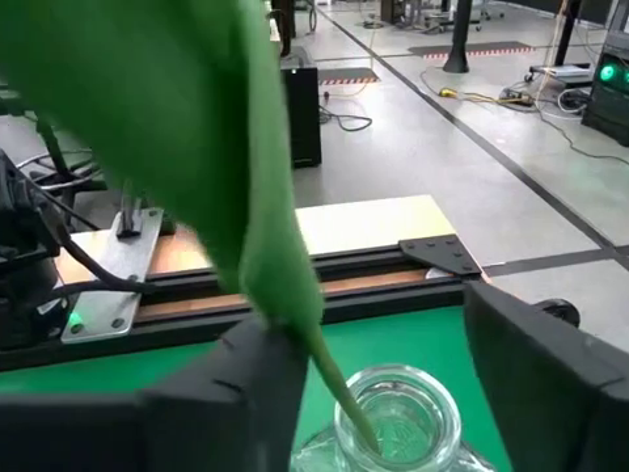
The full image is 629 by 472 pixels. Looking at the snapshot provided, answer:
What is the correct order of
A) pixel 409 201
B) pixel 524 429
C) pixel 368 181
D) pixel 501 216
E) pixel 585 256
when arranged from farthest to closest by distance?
pixel 368 181, pixel 501 216, pixel 585 256, pixel 409 201, pixel 524 429

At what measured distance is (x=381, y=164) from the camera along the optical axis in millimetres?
2447

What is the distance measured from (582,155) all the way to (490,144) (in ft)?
1.75

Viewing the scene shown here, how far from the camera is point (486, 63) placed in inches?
160.52

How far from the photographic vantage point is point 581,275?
1592mm

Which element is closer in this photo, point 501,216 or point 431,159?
point 501,216

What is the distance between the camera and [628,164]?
2.31 m

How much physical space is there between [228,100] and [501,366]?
0.07m

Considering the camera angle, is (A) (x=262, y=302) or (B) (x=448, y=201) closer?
(A) (x=262, y=302)

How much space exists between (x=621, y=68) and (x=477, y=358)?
127.81 inches

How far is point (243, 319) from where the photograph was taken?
34.8 centimetres

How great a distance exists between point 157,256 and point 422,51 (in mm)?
4871

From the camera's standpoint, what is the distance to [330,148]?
8.644ft

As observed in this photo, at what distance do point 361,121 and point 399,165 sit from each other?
73.3cm

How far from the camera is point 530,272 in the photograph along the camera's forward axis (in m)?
1.63

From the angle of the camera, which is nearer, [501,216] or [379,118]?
[501,216]

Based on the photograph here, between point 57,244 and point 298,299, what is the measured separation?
0.30m

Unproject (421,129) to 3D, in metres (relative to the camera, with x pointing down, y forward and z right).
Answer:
(-0.733, 2.870, 0.735)

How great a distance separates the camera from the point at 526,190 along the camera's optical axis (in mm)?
2147

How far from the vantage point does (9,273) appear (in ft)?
1.00

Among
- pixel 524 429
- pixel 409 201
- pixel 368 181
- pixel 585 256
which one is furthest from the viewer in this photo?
pixel 368 181

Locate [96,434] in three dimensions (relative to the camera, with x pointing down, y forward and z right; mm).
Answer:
(17, 37, -18)

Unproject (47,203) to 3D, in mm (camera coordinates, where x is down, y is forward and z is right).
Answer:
(-24, 324, -196)
